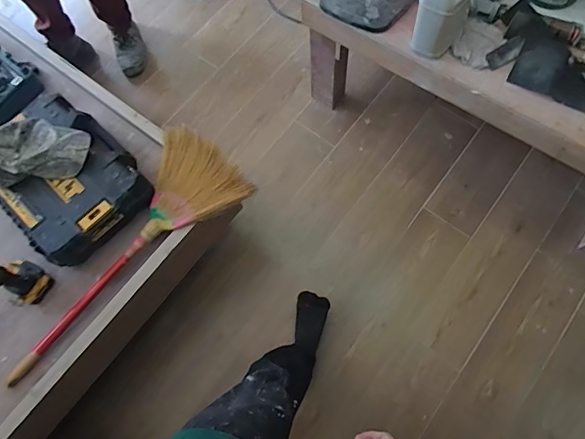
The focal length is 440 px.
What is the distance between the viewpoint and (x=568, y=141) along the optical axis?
1.07m

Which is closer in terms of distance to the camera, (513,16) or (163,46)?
(513,16)

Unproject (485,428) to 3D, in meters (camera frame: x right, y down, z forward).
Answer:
(0.592, 0.639, 1.343)

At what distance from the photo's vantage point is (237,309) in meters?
1.50

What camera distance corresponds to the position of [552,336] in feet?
4.59

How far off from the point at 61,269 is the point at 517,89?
1.26 m

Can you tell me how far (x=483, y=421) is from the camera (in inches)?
53.10

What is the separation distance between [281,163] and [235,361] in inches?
27.93

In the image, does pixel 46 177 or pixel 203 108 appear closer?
pixel 46 177

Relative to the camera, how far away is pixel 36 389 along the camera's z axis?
41.17 inches

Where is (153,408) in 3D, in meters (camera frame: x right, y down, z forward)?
(-0.420, 0.575, 1.363)

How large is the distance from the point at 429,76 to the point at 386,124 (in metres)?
0.54

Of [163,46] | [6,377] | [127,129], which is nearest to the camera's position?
[6,377]

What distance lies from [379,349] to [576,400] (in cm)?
61.2

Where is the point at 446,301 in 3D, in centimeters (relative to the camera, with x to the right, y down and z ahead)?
(51.3, 27.3, 145.4)

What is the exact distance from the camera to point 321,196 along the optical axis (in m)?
1.61

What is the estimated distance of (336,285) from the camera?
4.989 ft

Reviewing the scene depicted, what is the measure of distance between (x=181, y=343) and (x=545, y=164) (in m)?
1.41

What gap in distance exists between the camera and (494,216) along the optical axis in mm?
1541

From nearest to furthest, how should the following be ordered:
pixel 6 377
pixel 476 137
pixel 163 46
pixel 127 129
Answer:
pixel 6 377
pixel 127 129
pixel 476 137
pixel 163 46

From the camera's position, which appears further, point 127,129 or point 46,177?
point 127,129

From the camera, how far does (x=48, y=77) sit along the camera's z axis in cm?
135.5

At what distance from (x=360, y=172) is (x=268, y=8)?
835mm
